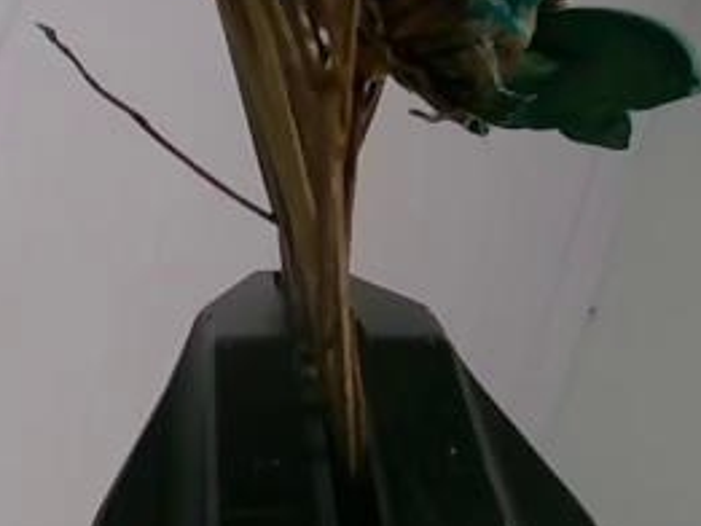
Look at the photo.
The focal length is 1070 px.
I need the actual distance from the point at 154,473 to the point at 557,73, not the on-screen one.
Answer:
0.053 m
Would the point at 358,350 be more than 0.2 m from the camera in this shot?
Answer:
no
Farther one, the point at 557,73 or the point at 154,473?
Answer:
the point at 557,73
